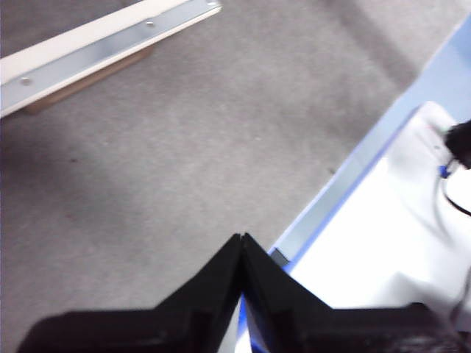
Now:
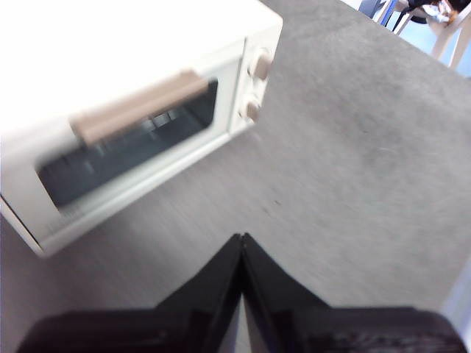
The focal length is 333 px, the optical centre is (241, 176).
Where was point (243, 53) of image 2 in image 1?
out of view
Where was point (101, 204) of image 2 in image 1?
out of view
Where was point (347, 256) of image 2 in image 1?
[273, 89]
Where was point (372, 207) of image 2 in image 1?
[308, 41]
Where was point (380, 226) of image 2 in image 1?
[313, 63]
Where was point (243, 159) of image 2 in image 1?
out of view
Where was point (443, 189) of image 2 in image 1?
[384, 36]
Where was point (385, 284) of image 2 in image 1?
[309, 122]
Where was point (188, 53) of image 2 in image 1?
out of view
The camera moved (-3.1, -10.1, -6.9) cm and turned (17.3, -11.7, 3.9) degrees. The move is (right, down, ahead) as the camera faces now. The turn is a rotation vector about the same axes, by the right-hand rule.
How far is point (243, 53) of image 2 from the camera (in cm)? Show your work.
In image 1: out of view, so can't triangulate
Depth ≈ 40.0 cm
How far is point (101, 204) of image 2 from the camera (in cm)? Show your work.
In image 1: out of view, so can't triangulate
Depth ≈ 41.4 cm
